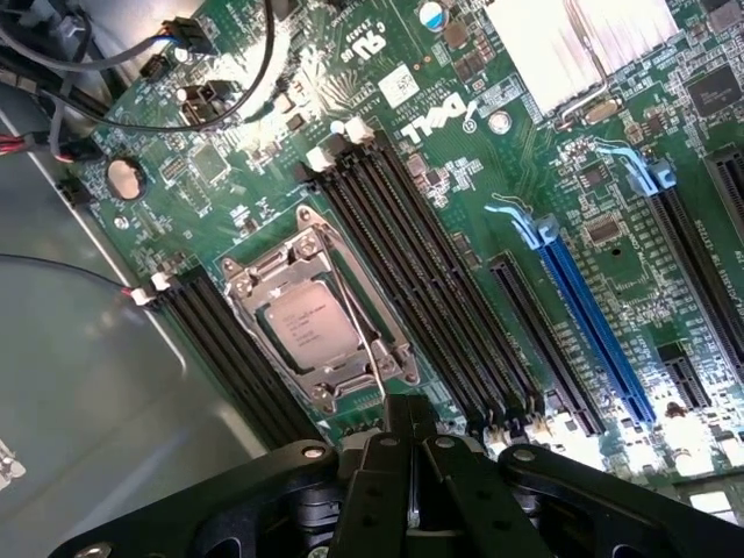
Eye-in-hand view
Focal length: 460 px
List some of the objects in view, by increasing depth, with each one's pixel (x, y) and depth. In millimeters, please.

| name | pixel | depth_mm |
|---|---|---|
| silver heatsink | [560, 49] | 150 |
| black RAM slot | [725, 167] | 151 |
| black PCIe slot | [702, 278] | 167 |
| blue PCIe slot | [542, 236] | 168 |
| black RAM slot | [678, 365] | 177 |
| green motherboard | [595, 254] | 179 |
| black cable | [267, 55] | 180 |
| black power connector | [188, 35] | 189 |
| black PCIe slot | [578, 401] | 194 |
| black PCIe slot | [483, 321] | 202 |
| black cable | [57, 120] | 206 |
| black PCIe slot | [430, 334] | 213 |
| silver CPU processor | [309, 302] | 222 |
| black PCIe slot | [257, 391] | 263 |

